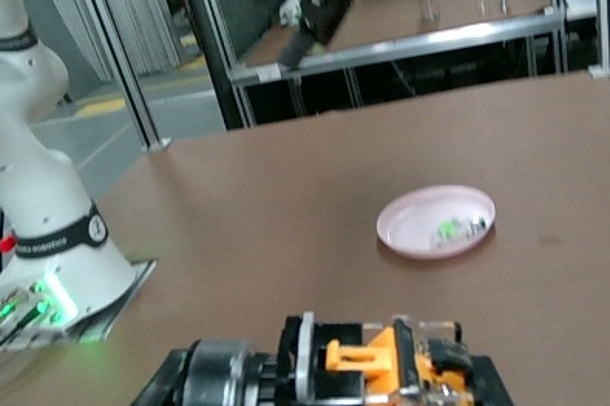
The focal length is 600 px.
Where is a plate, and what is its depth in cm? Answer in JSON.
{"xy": [431, 223], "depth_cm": 92.9}
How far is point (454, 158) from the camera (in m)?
1.139
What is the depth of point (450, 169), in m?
1.102
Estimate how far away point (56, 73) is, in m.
0.823
